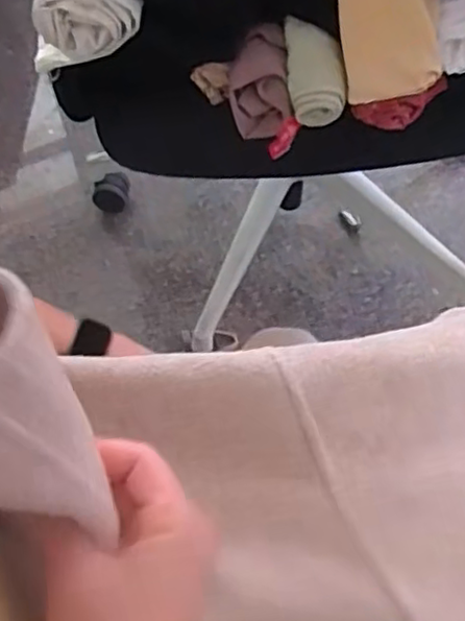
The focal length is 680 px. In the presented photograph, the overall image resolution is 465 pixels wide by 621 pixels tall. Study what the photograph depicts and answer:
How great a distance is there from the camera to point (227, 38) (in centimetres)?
66.9

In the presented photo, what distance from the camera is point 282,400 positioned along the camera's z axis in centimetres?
35.5

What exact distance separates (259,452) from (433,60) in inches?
16.76

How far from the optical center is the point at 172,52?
67.1 cm

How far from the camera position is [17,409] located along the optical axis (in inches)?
8.89

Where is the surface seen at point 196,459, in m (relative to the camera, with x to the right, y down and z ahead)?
(-0.019, 0.077, 0.349)

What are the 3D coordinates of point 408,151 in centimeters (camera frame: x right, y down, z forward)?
(18.0, -16.4, 73.6)

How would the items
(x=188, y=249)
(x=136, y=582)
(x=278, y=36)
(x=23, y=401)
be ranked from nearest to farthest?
1. (x=23, y=401)
2. (x=136, y=582)
3. (x=278, y=36)
4. (x=188, y=249)

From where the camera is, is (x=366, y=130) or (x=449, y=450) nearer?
(x=449, y=450)

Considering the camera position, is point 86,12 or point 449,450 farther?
point 86,12

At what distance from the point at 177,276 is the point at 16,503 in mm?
923

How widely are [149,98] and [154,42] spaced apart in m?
0.057

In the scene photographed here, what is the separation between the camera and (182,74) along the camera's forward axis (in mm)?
689

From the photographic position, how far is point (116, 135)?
2.345 ft

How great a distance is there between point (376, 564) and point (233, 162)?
0.489m

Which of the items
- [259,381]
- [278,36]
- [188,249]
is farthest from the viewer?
[188,249]

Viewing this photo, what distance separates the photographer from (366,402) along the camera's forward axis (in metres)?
0.363

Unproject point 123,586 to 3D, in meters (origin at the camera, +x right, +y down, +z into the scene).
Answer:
(-0.042, 0.105, 0.253)

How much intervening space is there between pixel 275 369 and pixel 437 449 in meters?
0.094

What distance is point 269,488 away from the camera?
0.349m

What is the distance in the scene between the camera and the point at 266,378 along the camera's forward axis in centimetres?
35.6

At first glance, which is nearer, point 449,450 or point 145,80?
point 449,450

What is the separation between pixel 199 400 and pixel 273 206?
0.708 meters
